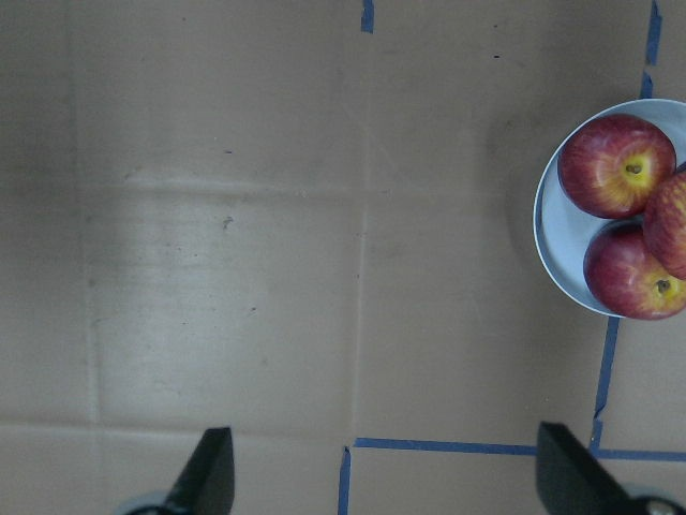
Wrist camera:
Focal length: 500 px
**Question:** Need to align with the plate located at (565, 230): what's my horizontal and vertical correction? In mm, please.
**Answer:** right 176 mm and up 51 mm

**Question:** Is the apple located at (613, 161) at a distance of less than 400 mm from the tips of the gripper fingers?
**Answer:** yes

**Question:** Would the hand remain short of the plate located at (565, 230) following a 100 mm forward move along its axis?
**Answer:** yes

